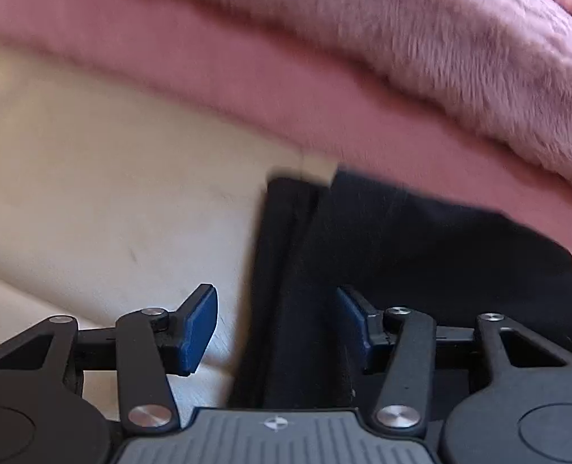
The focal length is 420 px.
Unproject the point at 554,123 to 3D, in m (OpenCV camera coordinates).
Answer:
(0.248, -0.093, 0.321)

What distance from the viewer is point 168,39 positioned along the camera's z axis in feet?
0.917

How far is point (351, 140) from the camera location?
12.03 inches

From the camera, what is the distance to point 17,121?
215 millimetres

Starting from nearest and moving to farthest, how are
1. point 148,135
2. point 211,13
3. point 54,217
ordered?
point 54,217, point 148,135, point 211,13

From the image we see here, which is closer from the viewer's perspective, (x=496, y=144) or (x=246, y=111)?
(x=246, y=111)

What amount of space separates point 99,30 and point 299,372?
27.2 centimetres

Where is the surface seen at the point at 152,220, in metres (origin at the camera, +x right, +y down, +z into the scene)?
(-0.069, -0.005, 0.212)

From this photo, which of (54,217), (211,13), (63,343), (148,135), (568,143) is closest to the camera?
(63,343)

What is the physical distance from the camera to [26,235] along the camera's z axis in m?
0.181

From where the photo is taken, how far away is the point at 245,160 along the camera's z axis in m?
0.260

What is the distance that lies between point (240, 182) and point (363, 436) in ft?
0.663

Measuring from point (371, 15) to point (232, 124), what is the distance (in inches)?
5.31

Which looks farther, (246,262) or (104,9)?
(104,9)

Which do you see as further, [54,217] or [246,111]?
[246,111]

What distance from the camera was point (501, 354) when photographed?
3.11 inches

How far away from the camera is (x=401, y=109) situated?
1.051 ft

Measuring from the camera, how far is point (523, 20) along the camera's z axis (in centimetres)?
32.7

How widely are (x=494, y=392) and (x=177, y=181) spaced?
0.666ft

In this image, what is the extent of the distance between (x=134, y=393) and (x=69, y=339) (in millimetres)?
28

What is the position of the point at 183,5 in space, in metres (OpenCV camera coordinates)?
(-0.078, -0.171, 0.282)

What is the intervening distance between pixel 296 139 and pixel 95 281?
17.2cm

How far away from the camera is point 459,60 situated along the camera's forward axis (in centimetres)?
29.8
